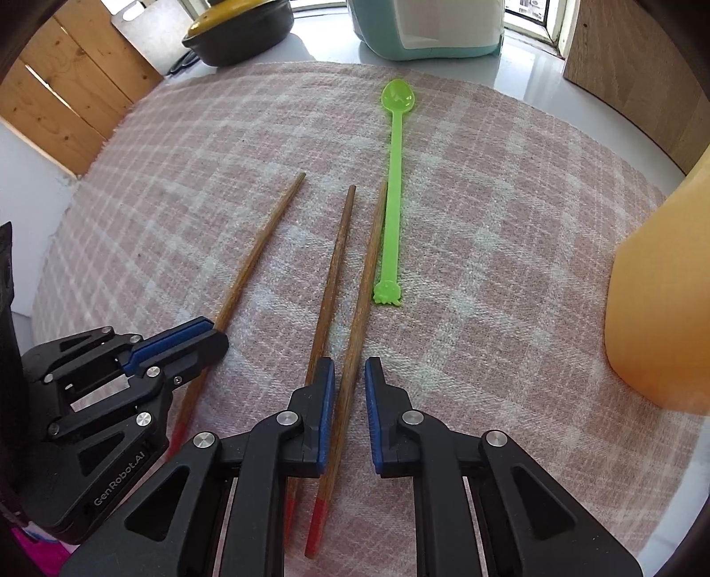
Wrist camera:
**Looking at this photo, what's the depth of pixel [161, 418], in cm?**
8.3 cm

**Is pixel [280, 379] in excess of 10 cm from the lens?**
Yes

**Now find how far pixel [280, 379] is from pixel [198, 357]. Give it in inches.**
1.7 in

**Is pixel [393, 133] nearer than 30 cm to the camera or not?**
Yes

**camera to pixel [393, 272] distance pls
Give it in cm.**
13.2 cm

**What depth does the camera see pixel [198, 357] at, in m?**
0.120 m

